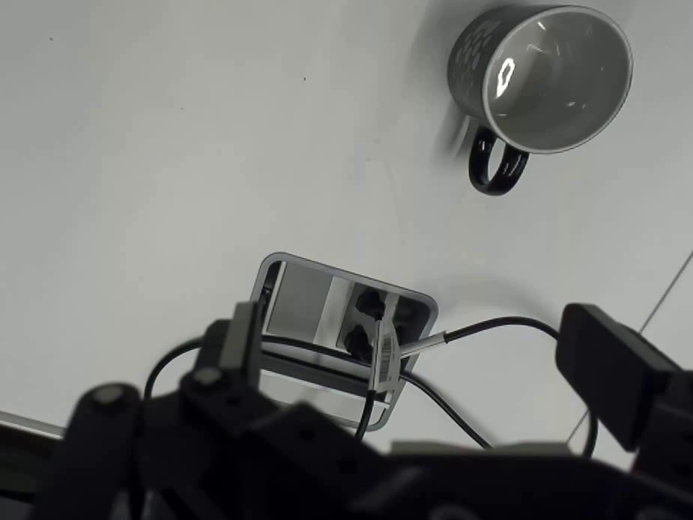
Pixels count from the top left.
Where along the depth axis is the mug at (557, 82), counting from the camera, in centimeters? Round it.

41 cm.

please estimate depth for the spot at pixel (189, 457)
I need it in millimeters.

113 mm.

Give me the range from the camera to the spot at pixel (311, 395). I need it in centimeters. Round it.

54 cm.

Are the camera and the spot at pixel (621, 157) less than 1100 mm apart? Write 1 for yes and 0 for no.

1

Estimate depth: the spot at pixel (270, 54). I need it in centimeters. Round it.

41 cm.

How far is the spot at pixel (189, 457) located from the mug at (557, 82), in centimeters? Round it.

39 cm.

